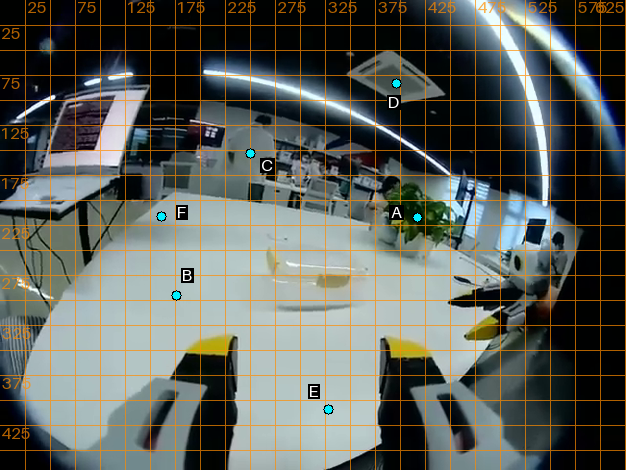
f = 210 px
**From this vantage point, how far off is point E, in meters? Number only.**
0.17

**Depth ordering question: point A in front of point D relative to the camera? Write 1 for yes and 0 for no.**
1

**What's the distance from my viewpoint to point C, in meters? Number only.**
2.34

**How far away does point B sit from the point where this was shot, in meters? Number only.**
0.27

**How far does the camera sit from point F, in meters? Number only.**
0.56

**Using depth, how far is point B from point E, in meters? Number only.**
0.27

